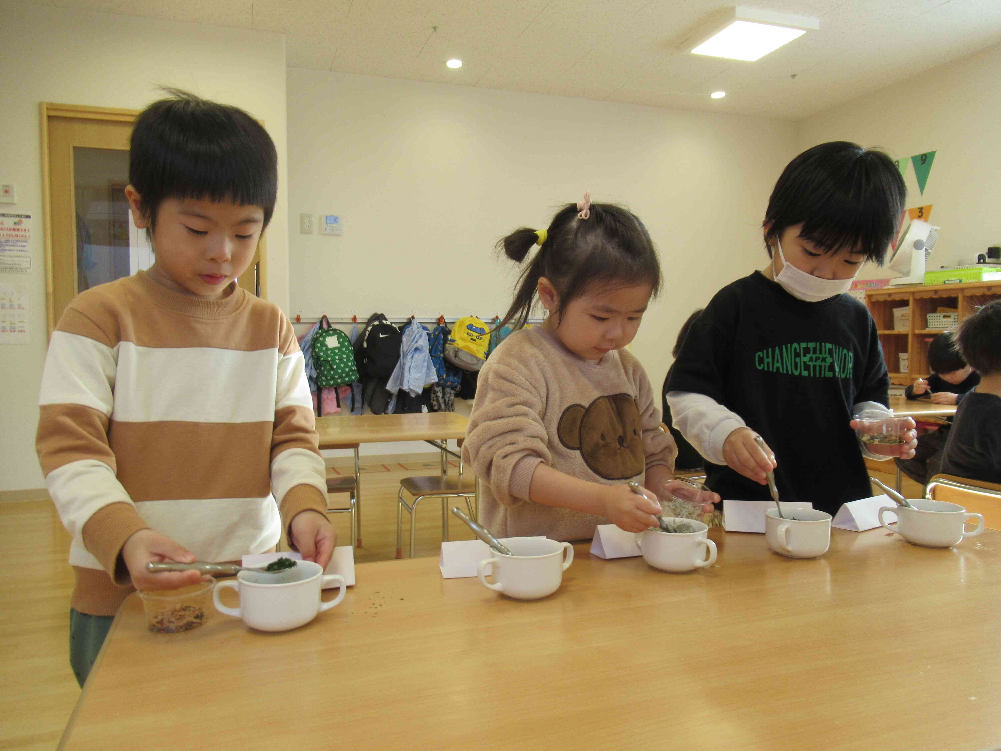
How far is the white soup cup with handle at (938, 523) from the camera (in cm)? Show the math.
Edges: (878, 517), (984, 529)
Physical size across the view ≈ 15.7 cm
Apparent size = √((984 − 878)² + (529 − 517)²) = 107 px
Focal length ≈ 660 px
Distance from the camera = focal length × physical size ÷ apparent size = 660 × 15.7 ÷ 107 = 96.8 cm
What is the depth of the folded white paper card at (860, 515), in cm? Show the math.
Edges: (832, 521), (897, 506)
Physical size across the view ≈ 11.0 cm
Apparent size = √((897 − 832)² + (521 − 506)²) = 67 px
Distance from the camera = focal length × physical size ÷ apparent size = 660 × 11.0 ÷ 67 = 108.4 cm
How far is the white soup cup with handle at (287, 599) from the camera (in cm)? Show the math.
Edges: (215, 607), (346, 585)
Physical size across the view ≈ 13.5 cm
Apparent size = √((346 − 215)² + (607 − 585)²) = 133 px
Distance from the camera = focal length × physical size ÷ apparent size = 660 × 13.5 ÷ 133 = 67.0 cm
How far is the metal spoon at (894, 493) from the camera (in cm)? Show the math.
Edges: (871, 476), (911, 509)
Physical size across the view ≈ 8.1 cm
Apparent size = √((911 − 871)² + (509 − 476)²) = 52 px
Distance from the camera = focal length × physical size ÷ apparent size = 660 × 8.1 ÷ 52 = 102.8 cm
